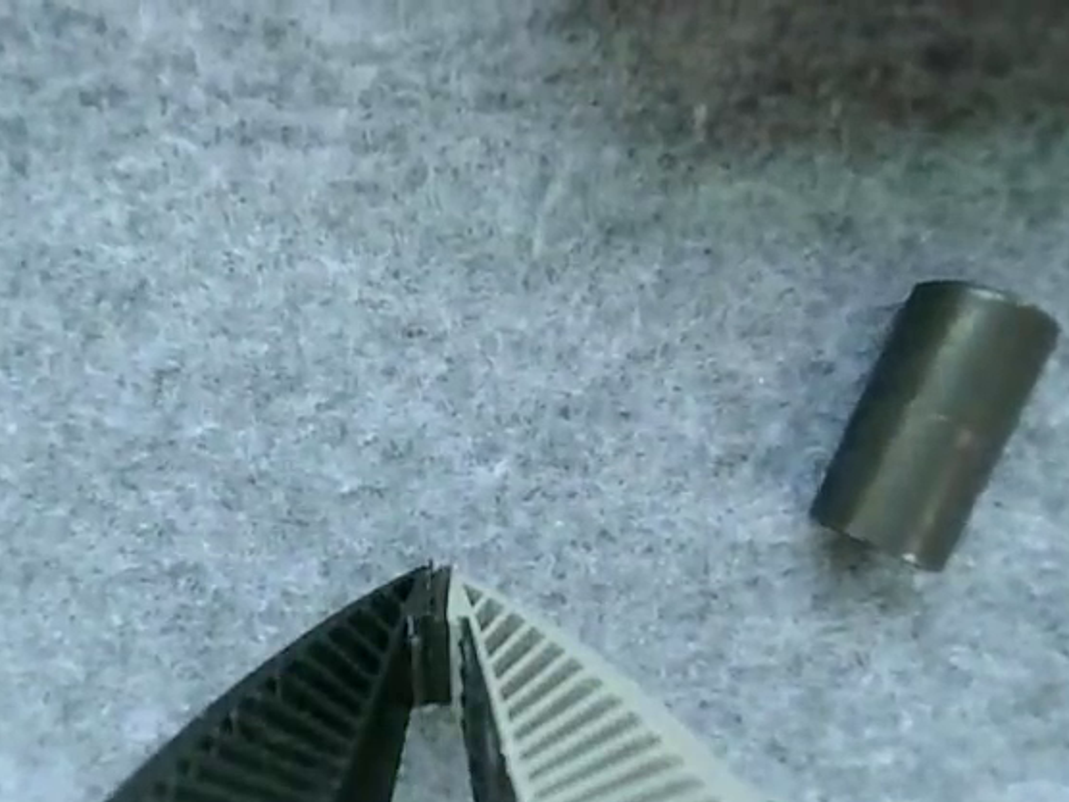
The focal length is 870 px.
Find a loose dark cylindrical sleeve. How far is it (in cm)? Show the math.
Location: (933, 426)
Opposite edges: (875, 547), (993, 291)
Apparent size = sqrt((993 - 875)^2 + (547 - 291)^2) = 282 px
Real size ≈ 3.2 cm
Distance = focal length * real size / apparent size = 870 * 3.2 / 282 = 9.9 cm
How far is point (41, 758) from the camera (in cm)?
12.5
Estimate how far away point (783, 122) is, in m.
0.11
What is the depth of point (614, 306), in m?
0.12
